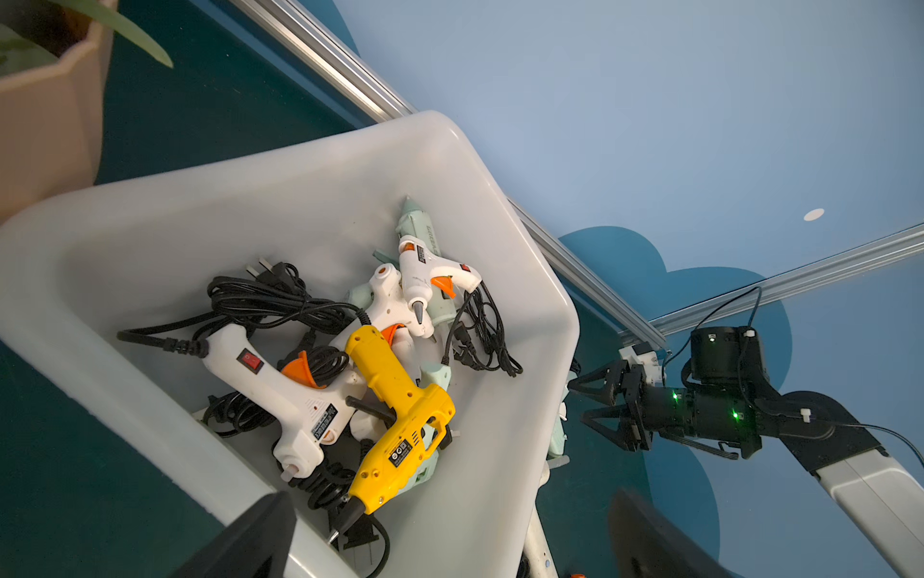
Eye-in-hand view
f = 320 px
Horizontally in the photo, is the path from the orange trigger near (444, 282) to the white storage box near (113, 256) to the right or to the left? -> left
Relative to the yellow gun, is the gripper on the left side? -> no
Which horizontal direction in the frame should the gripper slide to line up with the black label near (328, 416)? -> left
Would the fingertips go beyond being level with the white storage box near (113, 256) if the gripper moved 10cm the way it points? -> yes
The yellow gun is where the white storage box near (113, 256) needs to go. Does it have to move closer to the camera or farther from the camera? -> farther
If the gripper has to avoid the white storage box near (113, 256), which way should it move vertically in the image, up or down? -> down
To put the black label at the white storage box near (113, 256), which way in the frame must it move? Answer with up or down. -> up
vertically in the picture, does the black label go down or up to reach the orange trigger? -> up
